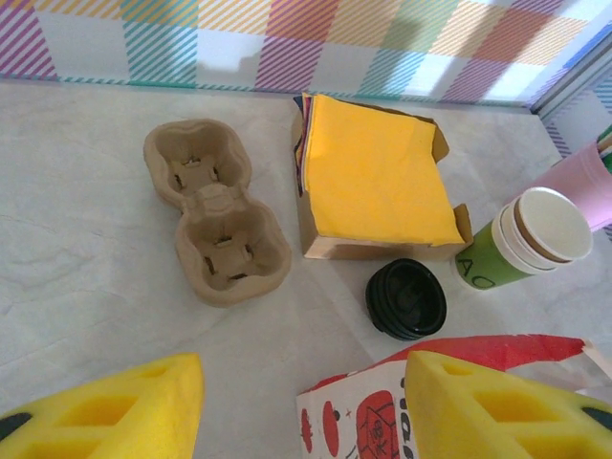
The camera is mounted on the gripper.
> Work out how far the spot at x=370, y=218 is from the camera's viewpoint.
Depth: 463 millimetres.
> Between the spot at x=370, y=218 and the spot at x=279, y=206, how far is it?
roughly 115 millimetres
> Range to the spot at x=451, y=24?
Maybe 549 millimetres.
